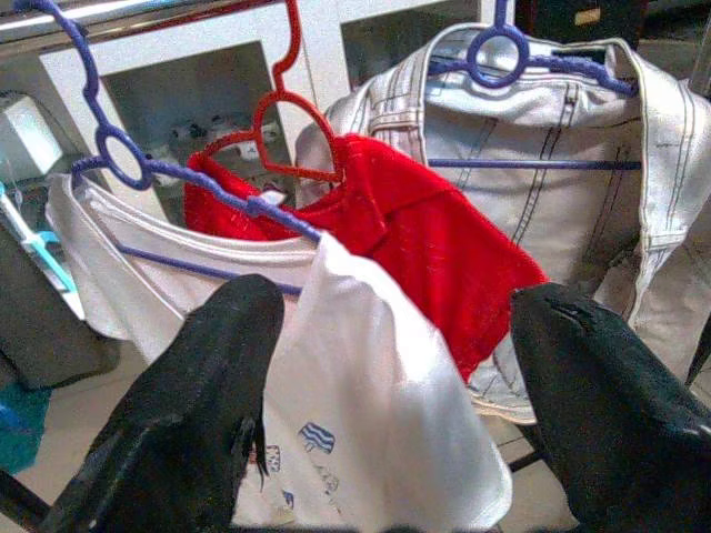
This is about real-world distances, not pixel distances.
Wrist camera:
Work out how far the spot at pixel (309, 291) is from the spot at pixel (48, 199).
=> roughly 21.2 centimetres
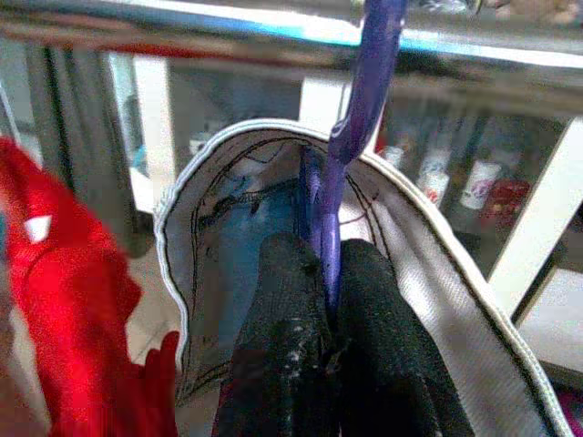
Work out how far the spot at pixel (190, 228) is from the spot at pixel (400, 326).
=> roughly 9.9 centimetres
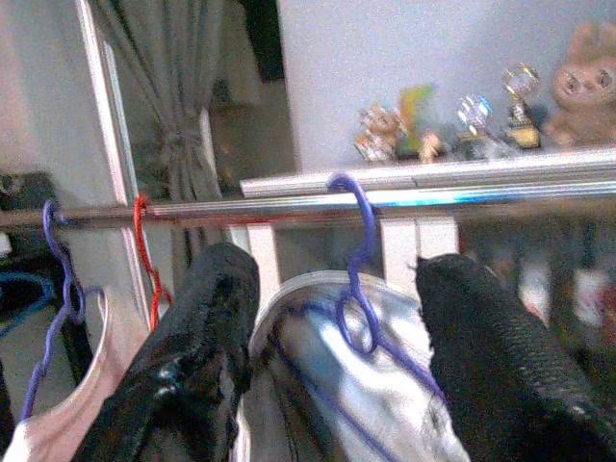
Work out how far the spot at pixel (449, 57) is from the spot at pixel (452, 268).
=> roughly 89.0 centimetres
